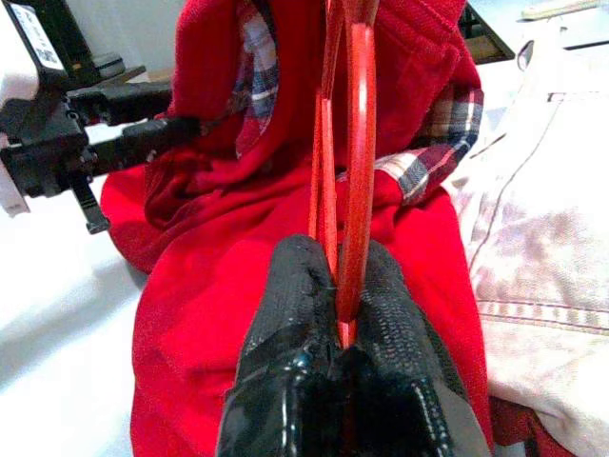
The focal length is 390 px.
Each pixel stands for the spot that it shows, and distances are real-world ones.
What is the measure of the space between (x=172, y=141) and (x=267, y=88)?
0.082 meters

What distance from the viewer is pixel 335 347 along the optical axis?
2.39 inches

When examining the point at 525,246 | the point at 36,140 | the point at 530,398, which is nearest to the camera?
the point at 530,398

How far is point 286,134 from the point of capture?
0.719 ft

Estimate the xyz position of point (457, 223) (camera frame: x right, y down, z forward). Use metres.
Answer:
(0.083, -0.002, 0.212)

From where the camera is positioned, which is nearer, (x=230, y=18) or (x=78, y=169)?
(x=230, y=18)

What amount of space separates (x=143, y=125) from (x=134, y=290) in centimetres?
13.8

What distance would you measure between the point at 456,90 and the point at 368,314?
19.7 cm

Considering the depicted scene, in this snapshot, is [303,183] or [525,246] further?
[303,183]

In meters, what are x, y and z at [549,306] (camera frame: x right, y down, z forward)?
(0.096, 0.031, 0.154)

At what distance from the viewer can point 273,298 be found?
67 mm

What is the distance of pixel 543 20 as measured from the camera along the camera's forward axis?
0.721 m

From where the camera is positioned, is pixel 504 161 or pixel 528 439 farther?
pixel 504 161

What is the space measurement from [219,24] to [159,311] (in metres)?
0.149

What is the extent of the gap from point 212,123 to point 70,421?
19.3cm

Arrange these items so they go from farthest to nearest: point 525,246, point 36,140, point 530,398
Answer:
1. point 36,140
2. point 525,246
3. point 530,398

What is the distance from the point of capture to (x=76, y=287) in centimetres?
33.2

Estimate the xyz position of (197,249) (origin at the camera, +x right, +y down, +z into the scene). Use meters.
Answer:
(-0.066, 0.014, 0.238)

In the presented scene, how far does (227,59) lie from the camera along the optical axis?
0.657 feet

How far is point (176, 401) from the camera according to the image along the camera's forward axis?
18.1 centimetres

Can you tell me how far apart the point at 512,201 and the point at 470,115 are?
0.059m

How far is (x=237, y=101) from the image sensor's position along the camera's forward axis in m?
0.224

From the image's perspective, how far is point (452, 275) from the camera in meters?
0.178
